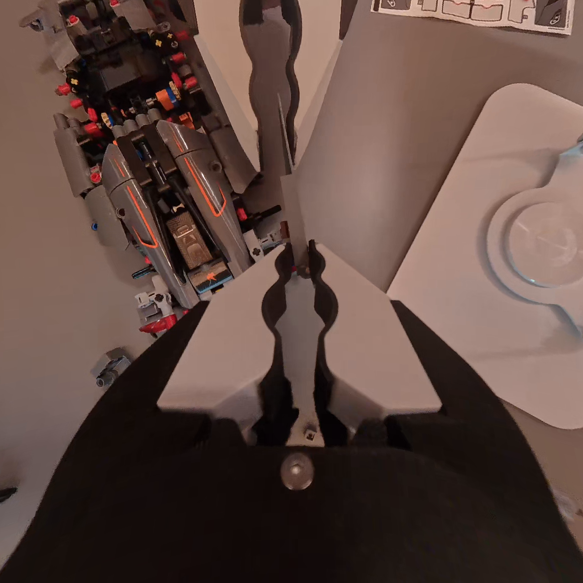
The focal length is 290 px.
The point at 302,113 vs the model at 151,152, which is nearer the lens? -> The point at 302,113
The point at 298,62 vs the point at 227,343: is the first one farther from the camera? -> Yes
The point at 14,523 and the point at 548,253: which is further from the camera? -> The point at 14,523
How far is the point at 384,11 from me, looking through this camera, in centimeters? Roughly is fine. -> 22 centimetres
